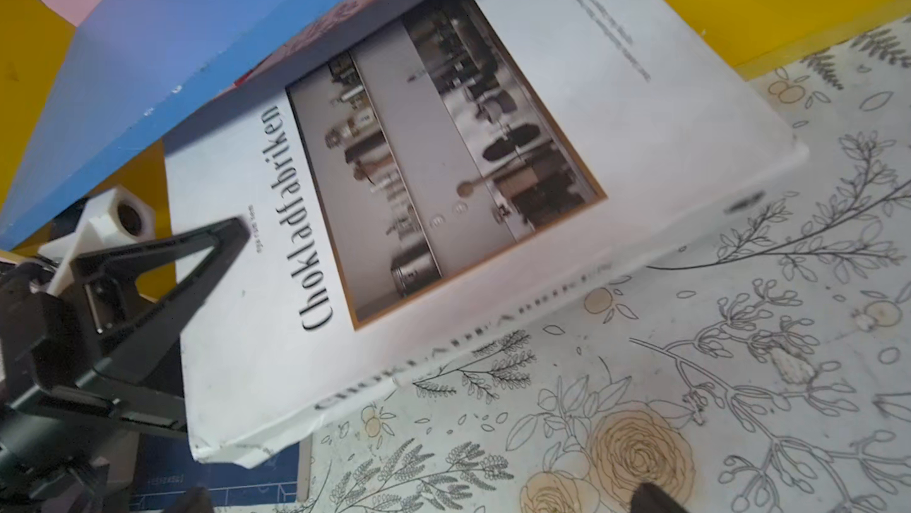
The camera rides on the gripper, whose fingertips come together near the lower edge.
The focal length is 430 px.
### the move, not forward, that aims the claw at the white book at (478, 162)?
Right 0.9 inches; up 1.9 inches.

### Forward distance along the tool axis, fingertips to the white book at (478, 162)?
4.1 inches.

